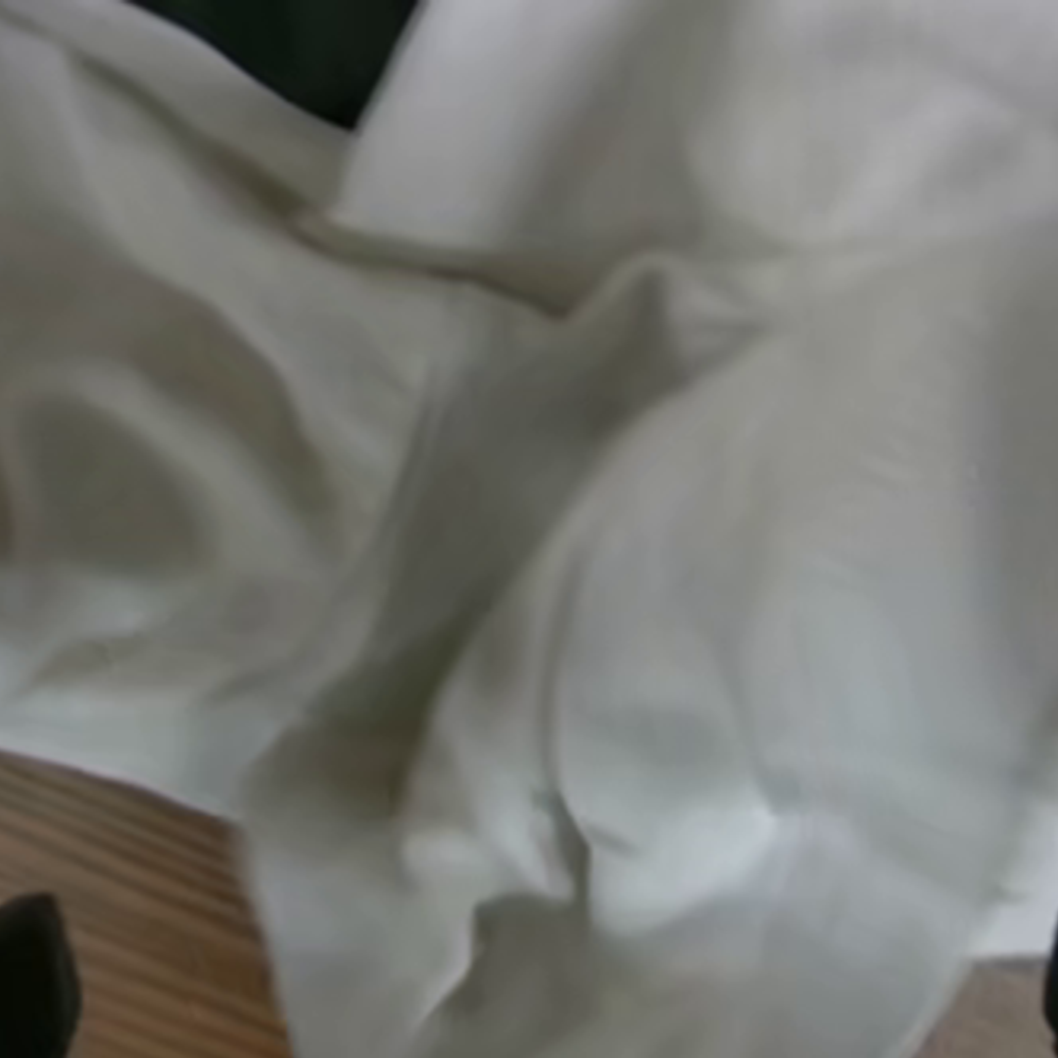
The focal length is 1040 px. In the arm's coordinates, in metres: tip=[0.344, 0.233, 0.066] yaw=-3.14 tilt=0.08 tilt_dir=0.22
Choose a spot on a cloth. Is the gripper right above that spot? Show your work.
Cloth: at (795, 492)
Where the gripper would land: (623, 578)
Offset right in the picture ~ 0.025 m
Offset up in the picture ~ 0.015 m
Picture right, in the arm's axes = (cos(yaw), sin(yaw)) = (cos(-3.14), sin(-3.14)) = (-1.000, -0.002)
Picture up, in the arm's axes = (-sin(yaw), cos(yaw)) = (0.002, -1.000)
Move = offset right * picture right + offset up * picture up = 0.025 * (-1.000, -0.002) + 0.015 * (0.002, -1.000) = (-0.025, -0.015) m
Goal = tip + move = (0.344, 0.233) + (-0.025, -0.015) = (0.319, 0.218) m
Distance to move = sqrt((-0.025)**2 + (-0.015)**2) = 0.029 m
Lined up (within 0.02 m)? 0.029 >= 0.02, so no
